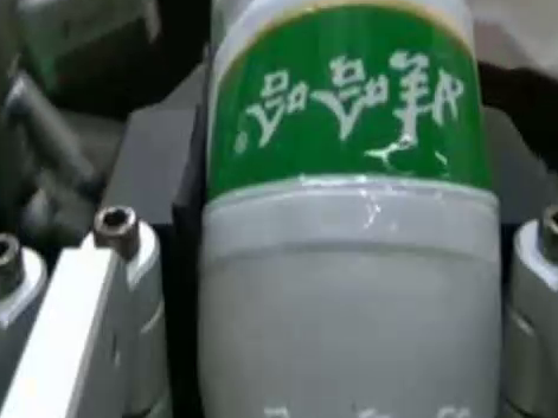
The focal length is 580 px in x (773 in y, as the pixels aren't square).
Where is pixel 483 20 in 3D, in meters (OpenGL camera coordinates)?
(0.226, 0.156, -0.628)

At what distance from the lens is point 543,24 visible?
2.113 feet

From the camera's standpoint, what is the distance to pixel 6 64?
160 mm

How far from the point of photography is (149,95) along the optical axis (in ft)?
2.033

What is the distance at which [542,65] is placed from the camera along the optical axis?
2.130ft

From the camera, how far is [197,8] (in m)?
0.586

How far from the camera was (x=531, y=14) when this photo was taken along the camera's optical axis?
0.640m

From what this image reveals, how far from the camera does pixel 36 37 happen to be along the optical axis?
16.2 cm

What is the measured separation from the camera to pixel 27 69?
16.7cm

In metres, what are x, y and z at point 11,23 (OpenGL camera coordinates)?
(-0.075, 0.039, -0.156)

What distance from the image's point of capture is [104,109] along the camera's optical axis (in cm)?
59.8
